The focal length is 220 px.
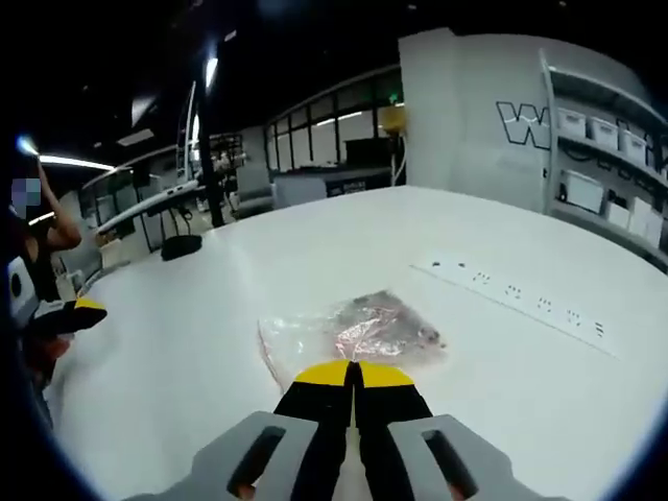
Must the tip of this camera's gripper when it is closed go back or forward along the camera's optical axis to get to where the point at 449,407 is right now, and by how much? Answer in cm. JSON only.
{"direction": "back", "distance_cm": 2.5}

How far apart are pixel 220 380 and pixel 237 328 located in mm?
60

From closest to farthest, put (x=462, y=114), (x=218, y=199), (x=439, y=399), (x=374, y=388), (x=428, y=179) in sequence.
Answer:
1. (x=374, y=388)
2. (x=439, y=399)
3. (x=218, y=199)
4. (x=462, y=114)
5. (x=428, y=179)

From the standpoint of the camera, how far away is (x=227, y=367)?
0.14 metres

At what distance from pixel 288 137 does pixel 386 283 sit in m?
5.56

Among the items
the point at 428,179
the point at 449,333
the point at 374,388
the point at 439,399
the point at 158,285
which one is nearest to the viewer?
the point at 374,388

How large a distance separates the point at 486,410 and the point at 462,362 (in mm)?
45

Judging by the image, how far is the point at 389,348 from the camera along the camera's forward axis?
143 millimetres

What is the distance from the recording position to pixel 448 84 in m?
1.64

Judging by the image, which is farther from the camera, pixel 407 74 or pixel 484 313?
pixel 407 74

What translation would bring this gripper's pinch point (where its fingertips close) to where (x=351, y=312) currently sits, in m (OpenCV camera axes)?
(-0.008, -0.012, 0.047)

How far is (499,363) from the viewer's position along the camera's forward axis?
0.12 meters

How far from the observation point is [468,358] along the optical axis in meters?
0.14

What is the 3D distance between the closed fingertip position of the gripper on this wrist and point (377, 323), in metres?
0.04

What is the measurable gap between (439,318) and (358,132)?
161.35 inches

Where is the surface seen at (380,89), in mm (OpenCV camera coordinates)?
(560, -2846, 2831)

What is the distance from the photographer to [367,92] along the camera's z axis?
3.02 meters

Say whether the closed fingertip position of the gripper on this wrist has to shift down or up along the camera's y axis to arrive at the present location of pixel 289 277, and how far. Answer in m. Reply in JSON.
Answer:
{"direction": "up", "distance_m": 0.034}

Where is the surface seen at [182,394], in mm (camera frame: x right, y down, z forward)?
(-124, 101, 106)

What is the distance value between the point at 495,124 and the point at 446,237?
2.35m

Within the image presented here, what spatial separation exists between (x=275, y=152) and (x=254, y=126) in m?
0.90

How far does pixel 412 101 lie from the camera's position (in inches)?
78.74

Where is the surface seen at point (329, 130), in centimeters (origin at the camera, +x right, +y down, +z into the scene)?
(-36.0, -263.8, 395.0)

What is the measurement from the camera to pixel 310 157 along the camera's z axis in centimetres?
454.7

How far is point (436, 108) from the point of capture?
6.139 feet

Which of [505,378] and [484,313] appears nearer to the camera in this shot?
[505,378]

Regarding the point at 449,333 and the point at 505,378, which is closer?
the point at 505,378
